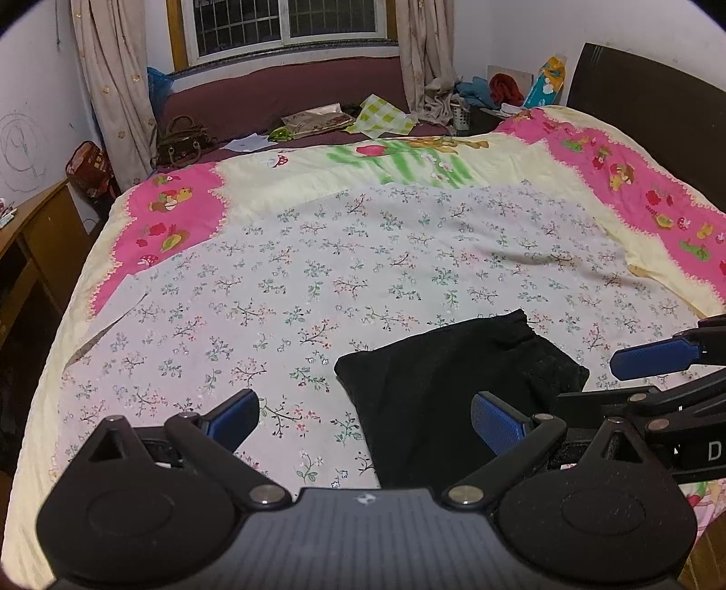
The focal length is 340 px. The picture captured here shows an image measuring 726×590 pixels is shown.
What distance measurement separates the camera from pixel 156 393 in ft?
1.28

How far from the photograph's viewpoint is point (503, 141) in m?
0.99

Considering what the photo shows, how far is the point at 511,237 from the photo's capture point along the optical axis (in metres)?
0.61

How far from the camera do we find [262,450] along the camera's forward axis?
33.8cm

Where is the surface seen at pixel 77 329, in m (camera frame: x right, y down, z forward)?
(-0.546, 0.032, 0.471)

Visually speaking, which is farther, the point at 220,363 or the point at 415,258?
the point at 415,258

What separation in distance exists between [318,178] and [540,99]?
149.2cm

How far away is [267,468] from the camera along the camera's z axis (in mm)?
323

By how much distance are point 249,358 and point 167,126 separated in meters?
1.91

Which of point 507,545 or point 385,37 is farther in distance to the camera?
point 385,37

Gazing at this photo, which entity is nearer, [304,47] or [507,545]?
[507,545]

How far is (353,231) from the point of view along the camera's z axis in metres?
0.65

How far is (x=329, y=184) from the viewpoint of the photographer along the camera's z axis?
0.71 m

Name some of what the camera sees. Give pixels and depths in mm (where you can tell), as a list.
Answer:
- dark headboard (645,100)
- black pants (454,390): 334 mm
- maroon window bench (295,95)
- handbag (182,141): 1484 mm
- floral sheet (318,282): 539 mm

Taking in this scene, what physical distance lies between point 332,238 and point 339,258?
2.62 inches

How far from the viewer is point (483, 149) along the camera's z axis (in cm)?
91.4

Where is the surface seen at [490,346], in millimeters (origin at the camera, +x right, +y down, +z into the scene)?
(153, 41, 382)

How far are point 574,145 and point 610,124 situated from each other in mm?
336
